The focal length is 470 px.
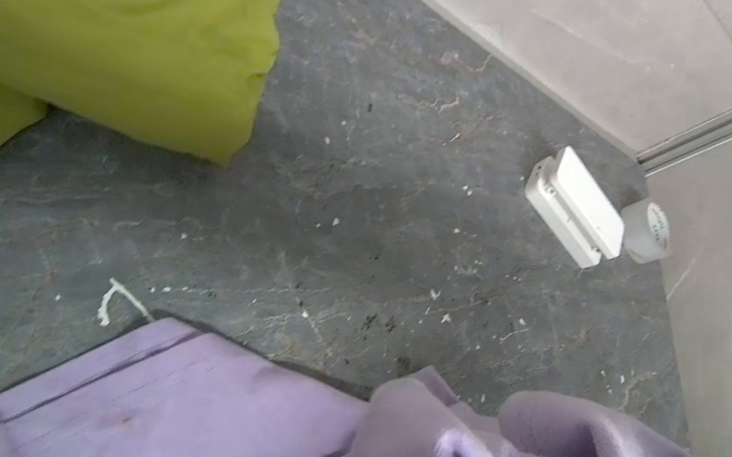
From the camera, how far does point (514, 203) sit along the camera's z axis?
55.1 centimetres

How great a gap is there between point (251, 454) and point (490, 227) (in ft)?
1.041

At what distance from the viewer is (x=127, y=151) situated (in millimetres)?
349

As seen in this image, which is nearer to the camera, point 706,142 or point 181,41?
point 181,41

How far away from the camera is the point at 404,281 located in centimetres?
43.0

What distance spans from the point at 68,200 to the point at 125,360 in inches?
3.61

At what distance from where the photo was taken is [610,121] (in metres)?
0.762

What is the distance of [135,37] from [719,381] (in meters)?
0.847

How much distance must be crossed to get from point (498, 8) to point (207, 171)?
0.429m

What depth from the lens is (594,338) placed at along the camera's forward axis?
1.847ft

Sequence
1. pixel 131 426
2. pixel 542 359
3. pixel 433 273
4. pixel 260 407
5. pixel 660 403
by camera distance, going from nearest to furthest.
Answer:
1. pixel 131 426
2. pixel 260 407
3. pixel 433 273
4. pixel 542 359
5. pixel 660 403

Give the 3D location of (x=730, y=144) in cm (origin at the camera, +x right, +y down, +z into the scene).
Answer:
(64.7, -14.3, 72.3)

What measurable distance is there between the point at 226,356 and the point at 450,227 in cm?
24.4

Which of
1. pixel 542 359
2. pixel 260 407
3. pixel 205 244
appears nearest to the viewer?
pixel 260 407

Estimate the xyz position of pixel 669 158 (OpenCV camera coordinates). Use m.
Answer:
(0.578, -0.128, 0.800)

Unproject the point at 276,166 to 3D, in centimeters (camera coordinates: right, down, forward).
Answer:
(-6.3, -4.4, 40.0)

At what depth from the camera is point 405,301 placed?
1.394ft

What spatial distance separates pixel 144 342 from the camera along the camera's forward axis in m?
0.315

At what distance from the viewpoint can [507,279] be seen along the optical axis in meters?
0.505

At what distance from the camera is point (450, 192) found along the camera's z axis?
0.497 m

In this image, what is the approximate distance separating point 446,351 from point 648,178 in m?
0.674

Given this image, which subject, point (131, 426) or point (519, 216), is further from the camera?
point (519, 216)

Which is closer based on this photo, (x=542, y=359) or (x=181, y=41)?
(x=181, y=41)
